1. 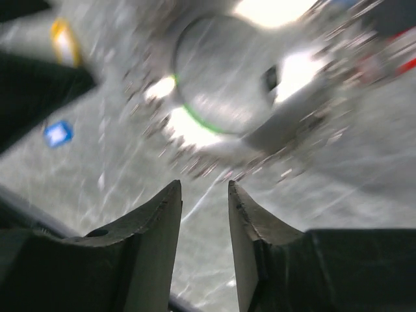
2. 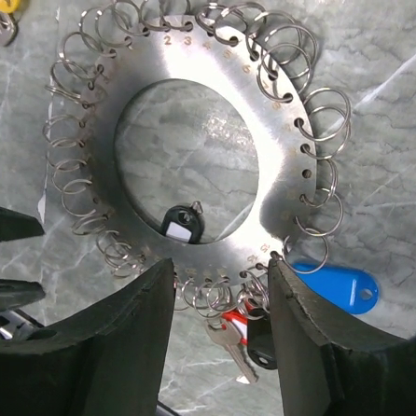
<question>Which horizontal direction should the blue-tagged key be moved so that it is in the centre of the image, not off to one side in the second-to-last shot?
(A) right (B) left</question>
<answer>(A)</answer>
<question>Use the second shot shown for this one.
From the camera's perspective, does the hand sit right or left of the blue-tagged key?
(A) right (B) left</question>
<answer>(B)</answer>
